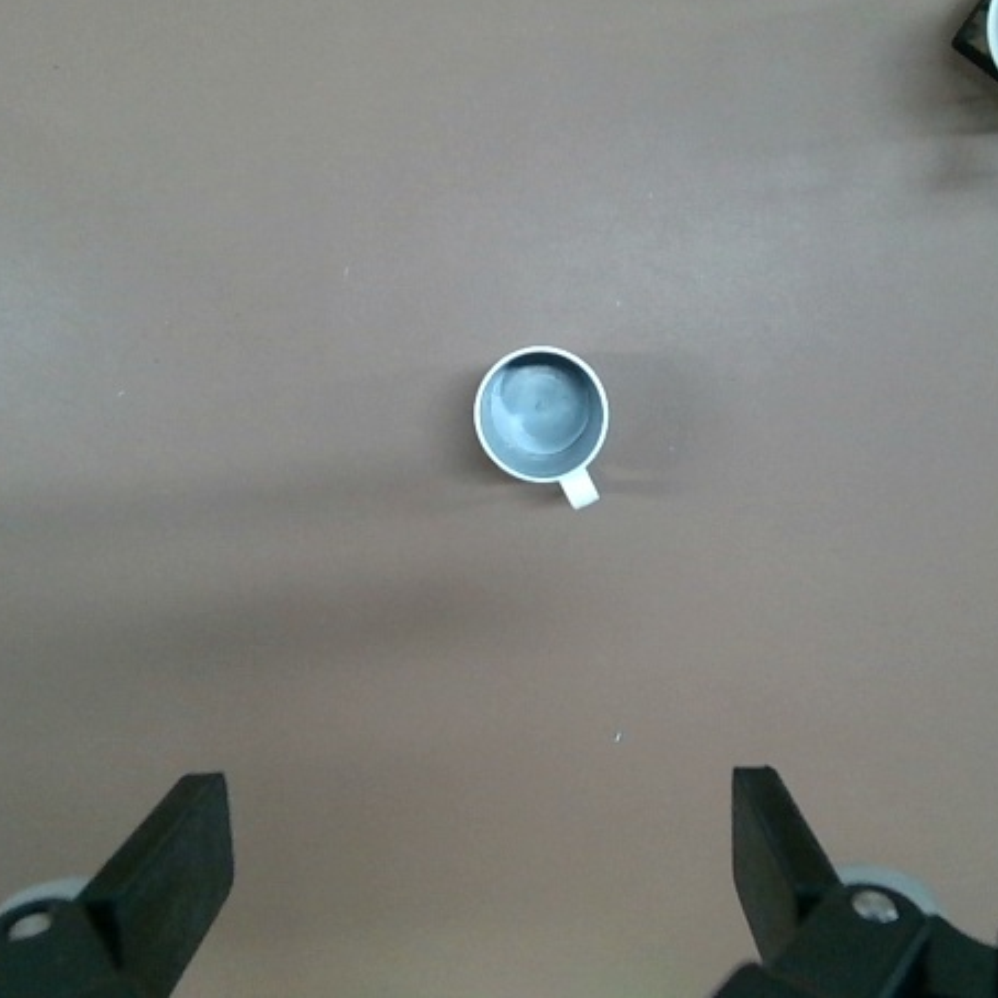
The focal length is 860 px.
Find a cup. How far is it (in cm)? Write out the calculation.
Location: (543, 404)
Edge pixels: (532, 482), (550, 346)
Apparent size = sqrt((550 - 532)^2 + (482 - 346)^2) = 137 px
Physical size ≈ 9.4 cm
Depth = focal length * physical size / apparent size = 860 * 9.4 / 137 = 59.0 cm
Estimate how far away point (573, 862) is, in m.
0.67
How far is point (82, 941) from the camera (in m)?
0.10
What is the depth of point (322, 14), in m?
0.58
